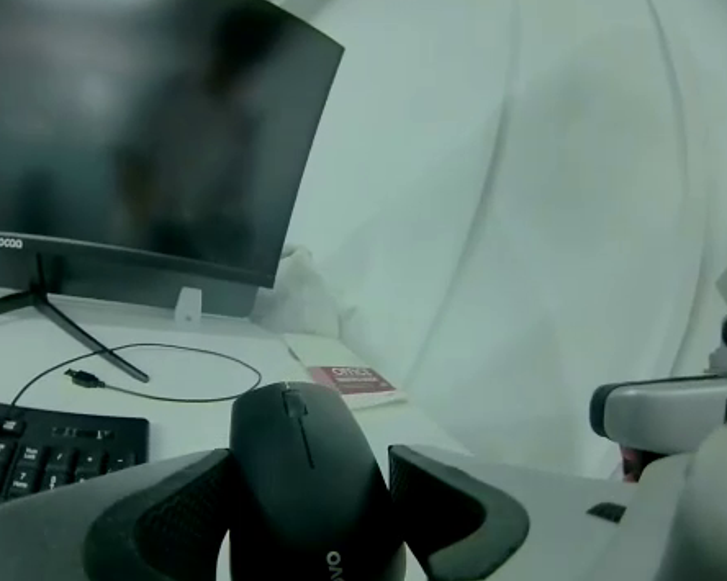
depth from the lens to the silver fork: Not in view
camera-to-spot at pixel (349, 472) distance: 3.4 in
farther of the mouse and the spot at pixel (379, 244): The spot at pixel (379, 244)
